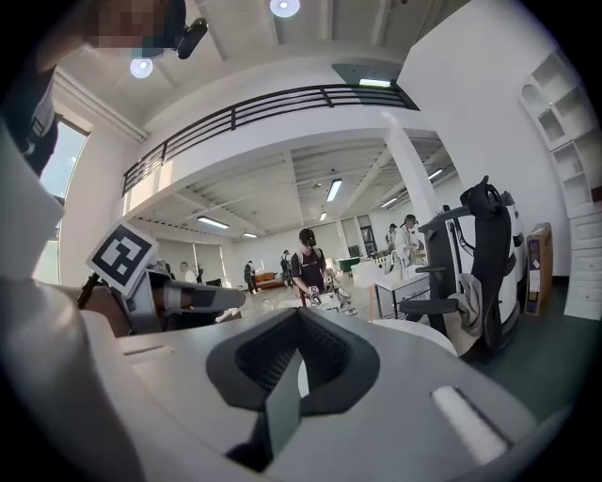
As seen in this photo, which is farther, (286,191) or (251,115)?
(286,191)

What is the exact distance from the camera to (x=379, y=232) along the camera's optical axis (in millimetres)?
5003

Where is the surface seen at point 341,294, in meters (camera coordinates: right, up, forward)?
(0.993, -1.338, 3.226)

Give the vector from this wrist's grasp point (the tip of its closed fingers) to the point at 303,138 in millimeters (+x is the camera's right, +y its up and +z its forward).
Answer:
(39, 1243, 1389)

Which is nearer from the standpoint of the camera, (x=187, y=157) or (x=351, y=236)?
(x=187, y=157)

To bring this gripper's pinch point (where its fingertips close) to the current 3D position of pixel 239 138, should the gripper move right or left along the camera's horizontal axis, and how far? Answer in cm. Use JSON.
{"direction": "left", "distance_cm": 76.3}

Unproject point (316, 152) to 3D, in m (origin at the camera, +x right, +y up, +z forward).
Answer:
(0.264, 1.442, 2.151)

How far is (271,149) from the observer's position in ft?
5.070

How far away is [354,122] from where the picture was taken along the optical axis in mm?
1451

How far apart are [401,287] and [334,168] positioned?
8.310 ft

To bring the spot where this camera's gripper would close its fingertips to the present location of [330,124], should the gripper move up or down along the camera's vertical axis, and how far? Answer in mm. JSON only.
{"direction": "up", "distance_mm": 1454}

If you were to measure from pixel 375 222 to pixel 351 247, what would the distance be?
1.348 m

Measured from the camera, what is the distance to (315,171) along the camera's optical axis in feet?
9.141

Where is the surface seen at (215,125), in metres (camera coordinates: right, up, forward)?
(-1.378, 1.839, 1.749)

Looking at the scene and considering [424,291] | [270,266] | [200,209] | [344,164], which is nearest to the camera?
[424,291]

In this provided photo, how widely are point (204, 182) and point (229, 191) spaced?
588 millimetres

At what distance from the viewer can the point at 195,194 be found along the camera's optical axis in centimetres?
227.9

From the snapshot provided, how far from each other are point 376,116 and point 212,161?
2266 mm

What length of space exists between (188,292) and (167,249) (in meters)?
5.076

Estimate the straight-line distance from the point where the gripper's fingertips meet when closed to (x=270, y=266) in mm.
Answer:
5178

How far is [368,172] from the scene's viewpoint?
3152 mm

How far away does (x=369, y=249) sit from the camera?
506.3 cm

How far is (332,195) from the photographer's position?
11.035 ft

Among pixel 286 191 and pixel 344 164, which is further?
pixel 286 191

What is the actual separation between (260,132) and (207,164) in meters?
0.773

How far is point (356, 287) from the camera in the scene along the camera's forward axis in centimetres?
394.6

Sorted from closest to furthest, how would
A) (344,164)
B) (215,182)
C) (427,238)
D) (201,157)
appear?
(427,238) → (201,157) → (215,182) → (344,164)
